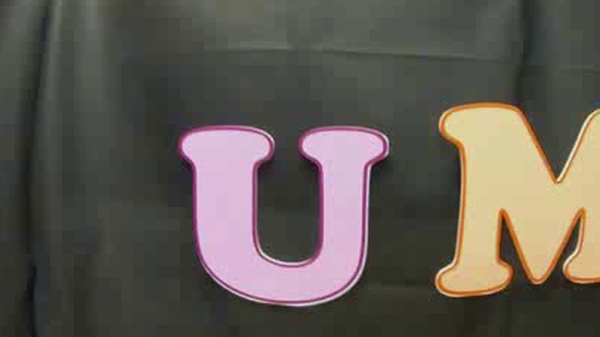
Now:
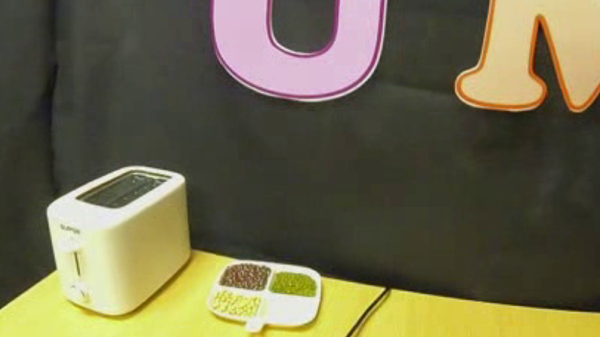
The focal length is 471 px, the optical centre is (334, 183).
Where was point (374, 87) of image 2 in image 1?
[360, 289]
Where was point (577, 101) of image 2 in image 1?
[537, 275]
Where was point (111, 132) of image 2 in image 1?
[99, 334]
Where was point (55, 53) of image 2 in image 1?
[30, 247]
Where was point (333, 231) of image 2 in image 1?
out of view
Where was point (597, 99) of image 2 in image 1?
[554, 269]
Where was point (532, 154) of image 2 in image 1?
[504, 319]
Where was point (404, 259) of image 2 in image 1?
out of view
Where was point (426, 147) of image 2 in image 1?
[412, 330]
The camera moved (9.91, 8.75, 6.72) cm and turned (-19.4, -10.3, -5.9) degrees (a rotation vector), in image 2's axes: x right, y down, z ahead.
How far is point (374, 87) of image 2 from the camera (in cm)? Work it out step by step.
Same point in image 1: (360, 289)
Lens distortion: too large to triangulate
Depth ≈ 58.6 cm
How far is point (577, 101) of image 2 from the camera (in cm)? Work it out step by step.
Same point in image 1: (537, 275)
Lens distortion: too large to triangulate
Depth ≈ 52.1 cm
